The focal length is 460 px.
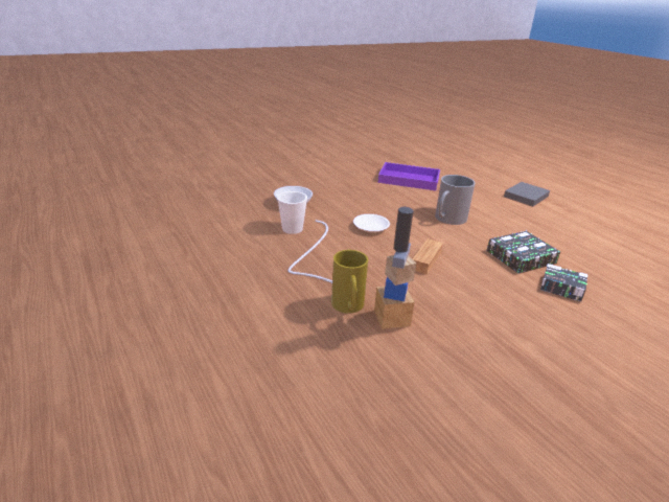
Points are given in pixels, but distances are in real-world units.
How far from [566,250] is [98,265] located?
3.680 feet

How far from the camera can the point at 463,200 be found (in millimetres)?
1231

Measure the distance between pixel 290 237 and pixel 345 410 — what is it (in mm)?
550

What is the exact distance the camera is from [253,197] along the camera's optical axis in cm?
136.8

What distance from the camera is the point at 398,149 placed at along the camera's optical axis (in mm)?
1811

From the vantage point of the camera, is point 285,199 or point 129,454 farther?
point 285,199

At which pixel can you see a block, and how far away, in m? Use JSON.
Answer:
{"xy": [393, 310], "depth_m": 0.860}

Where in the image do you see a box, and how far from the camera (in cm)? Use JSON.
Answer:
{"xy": [523, 251], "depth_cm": 108.5}

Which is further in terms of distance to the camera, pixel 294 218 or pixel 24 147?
pixel 24 147

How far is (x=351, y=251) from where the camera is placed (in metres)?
0.917

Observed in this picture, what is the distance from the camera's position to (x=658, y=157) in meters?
1.856

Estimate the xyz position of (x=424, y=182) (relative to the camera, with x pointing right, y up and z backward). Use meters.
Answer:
(0.287, 0.217, -1.461)

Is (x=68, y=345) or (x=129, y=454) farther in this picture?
(x=68, y=345)

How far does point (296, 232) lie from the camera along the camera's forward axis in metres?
1.185

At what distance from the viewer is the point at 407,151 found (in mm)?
1793

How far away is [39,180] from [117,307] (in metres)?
0.770

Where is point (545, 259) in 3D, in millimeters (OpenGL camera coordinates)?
(494, -21, -1082)

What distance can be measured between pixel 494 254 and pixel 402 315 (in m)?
0.381

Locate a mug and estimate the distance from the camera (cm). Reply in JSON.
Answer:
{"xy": [455, 199], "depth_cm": 122.9}

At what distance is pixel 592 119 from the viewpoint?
234.1cm

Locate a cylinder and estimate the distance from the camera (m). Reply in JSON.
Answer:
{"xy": [402, 229], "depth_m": 0.793}
